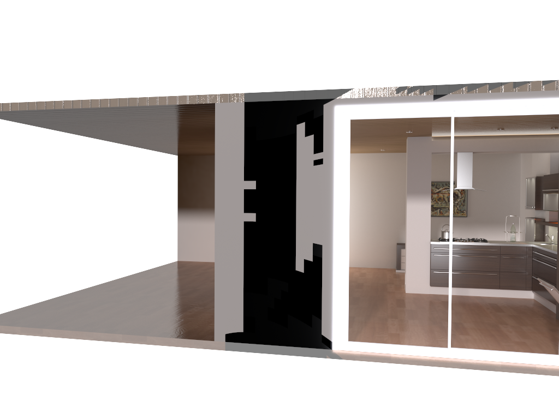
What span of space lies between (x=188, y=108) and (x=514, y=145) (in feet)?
17.8

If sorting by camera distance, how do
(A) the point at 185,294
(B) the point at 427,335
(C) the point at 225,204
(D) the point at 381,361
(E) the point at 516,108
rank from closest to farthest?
1. (E) the point at 516,108
2. (D) the point at 381,361
3. (C) the point at 225,204
4. (B) the point at 427,335
5. (A) the point at 185,294

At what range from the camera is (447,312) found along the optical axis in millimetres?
6953

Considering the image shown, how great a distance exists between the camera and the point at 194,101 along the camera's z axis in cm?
550

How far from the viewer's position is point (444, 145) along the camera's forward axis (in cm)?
822

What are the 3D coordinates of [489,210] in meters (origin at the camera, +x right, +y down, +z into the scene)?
(4.70, 0.03, 10.84)

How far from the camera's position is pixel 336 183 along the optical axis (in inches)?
204

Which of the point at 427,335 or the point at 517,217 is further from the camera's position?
the point at 517,217

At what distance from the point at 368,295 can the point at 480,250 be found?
78.3 inches

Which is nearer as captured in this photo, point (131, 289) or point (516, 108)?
point (516, 108)

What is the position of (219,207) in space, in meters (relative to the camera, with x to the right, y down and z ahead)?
(-0.67, -0.02, 5.47)

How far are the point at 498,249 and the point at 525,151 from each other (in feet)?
5.49

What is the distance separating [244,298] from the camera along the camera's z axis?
5427 mm

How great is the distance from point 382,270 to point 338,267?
19.9 feet

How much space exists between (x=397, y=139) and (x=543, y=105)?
404cm

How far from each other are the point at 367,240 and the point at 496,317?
16.0 feet

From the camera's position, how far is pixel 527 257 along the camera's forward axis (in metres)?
7.90

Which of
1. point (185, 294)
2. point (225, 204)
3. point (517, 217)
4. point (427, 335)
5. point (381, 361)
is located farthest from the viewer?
point (517, 217)

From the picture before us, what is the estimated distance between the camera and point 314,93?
17.1ft

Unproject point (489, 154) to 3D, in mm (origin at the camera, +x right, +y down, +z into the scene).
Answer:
(4700, -1225, 10811)

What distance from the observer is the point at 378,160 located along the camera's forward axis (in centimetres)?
1133

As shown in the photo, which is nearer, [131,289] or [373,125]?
[373,125]

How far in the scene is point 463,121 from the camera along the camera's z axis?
261 inches
